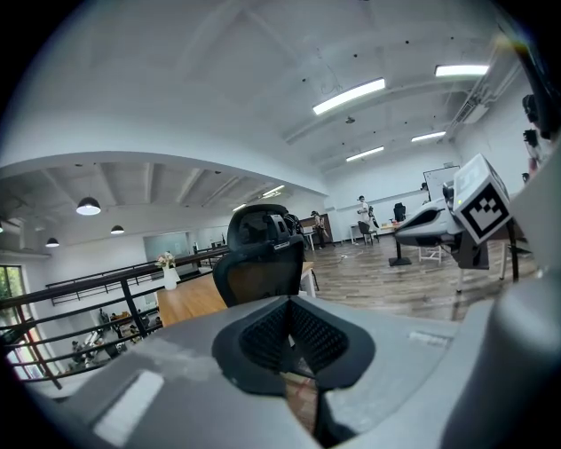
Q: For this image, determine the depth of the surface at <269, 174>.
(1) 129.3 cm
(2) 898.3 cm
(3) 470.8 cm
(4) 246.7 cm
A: 4
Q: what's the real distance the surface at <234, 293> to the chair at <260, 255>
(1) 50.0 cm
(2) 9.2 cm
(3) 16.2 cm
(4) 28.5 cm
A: 3
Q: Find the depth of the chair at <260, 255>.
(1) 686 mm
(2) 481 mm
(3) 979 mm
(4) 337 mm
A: 2
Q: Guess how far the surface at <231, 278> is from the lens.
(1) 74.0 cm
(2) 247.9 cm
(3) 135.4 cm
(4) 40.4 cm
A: 4
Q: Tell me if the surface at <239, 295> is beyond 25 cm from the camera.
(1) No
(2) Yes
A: 2
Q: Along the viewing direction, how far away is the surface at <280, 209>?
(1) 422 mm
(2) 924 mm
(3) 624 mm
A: 3
